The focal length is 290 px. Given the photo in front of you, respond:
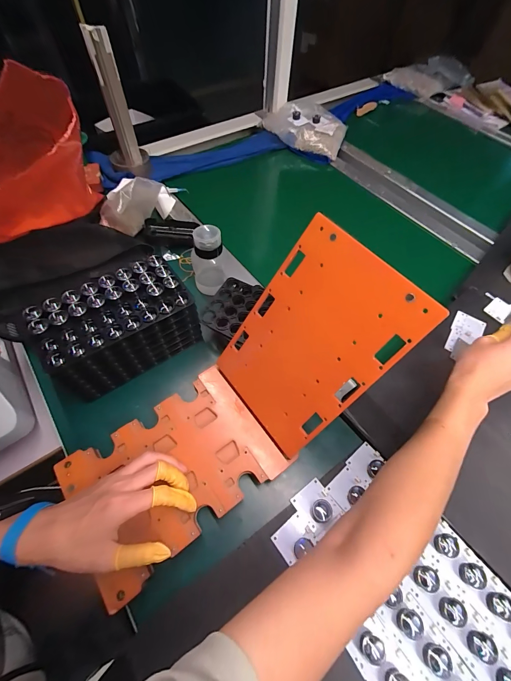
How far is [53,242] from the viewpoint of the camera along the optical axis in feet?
1.733

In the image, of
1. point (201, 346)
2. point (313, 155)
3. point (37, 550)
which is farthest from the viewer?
point (313, 155)

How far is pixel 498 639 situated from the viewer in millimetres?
306

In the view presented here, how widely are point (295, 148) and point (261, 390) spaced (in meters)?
0.719

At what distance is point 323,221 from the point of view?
11.92 inches

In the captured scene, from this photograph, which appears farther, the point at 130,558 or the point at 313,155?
the point at 313,155

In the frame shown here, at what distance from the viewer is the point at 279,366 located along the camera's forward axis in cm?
35.2

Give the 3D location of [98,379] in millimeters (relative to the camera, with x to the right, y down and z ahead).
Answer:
(-216, 54, 405)

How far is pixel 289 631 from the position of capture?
0.683 feet

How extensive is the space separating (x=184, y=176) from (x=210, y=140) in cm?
19.3

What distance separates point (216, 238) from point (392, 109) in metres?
0.940

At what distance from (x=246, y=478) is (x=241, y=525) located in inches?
2.13

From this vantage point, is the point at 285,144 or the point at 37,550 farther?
the point at 285,144

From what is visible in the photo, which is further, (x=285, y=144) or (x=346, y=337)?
(x=285, y=144)

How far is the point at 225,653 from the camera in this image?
0.645ft

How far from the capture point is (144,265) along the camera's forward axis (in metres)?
0.410

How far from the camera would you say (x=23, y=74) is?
419 mm

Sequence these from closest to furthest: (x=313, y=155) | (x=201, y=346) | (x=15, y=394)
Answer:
(x=201, y=346) → (x=15, y=394) → (x=313, y=155)

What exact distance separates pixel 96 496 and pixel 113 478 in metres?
0.021

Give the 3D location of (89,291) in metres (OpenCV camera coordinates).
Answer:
(-0.217, -0.064, 0.382)

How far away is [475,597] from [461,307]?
40.4 cm

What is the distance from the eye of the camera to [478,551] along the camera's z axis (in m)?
0.342

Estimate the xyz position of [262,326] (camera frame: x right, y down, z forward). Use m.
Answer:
(0.009, -0.017, 0.361)
